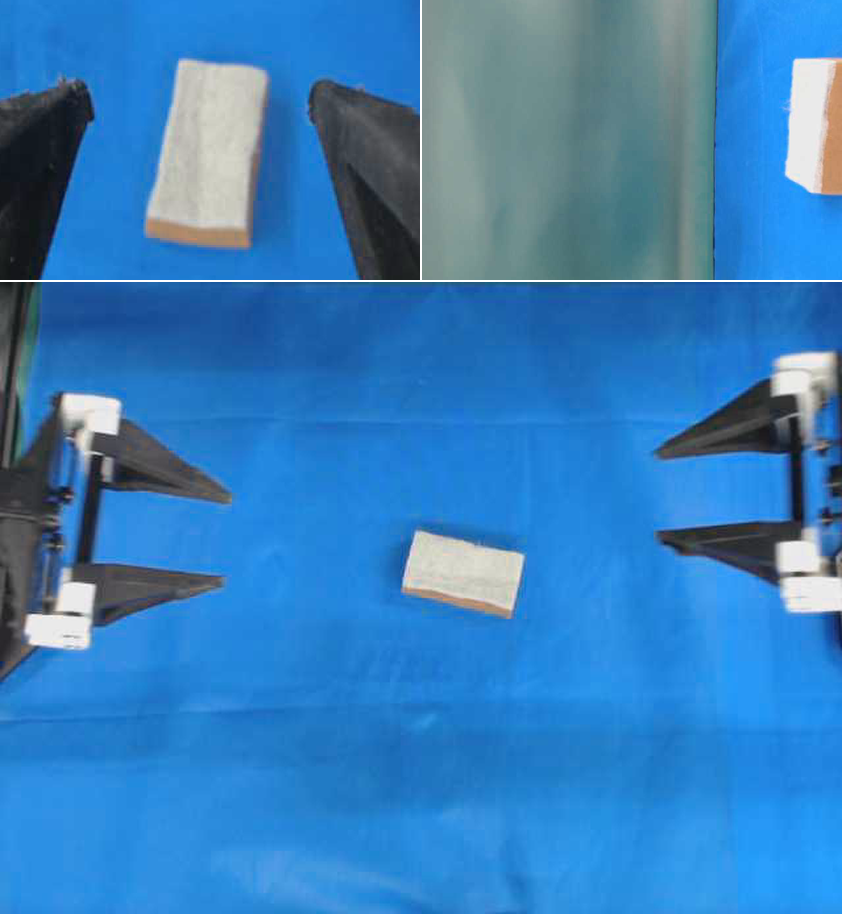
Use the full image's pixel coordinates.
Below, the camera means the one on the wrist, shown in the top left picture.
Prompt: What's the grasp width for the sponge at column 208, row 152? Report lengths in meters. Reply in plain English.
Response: The real-world width of the sponge at column 208, row 152 is close to 0.055 meters.

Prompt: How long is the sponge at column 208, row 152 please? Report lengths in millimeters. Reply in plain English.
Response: The longest measurement of the sponge at column 208, row 152 is around 110 millimeters.

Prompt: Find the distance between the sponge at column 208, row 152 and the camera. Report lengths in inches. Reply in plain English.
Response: The distance between the lens and the sponge at column 208, row 152 is 16.8 inches.

